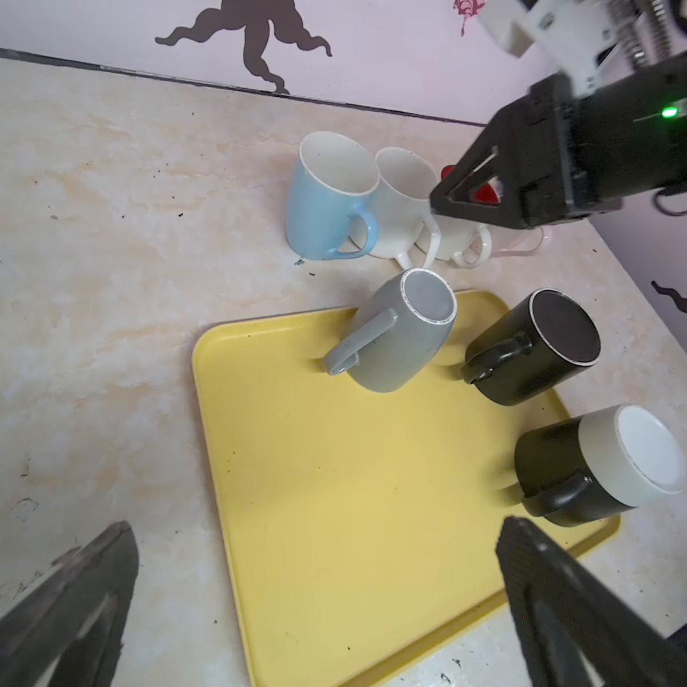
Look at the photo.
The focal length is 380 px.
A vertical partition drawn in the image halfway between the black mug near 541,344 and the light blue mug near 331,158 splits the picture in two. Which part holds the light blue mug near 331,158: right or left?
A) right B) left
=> B) left
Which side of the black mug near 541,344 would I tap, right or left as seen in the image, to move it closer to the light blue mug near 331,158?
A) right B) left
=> A) right
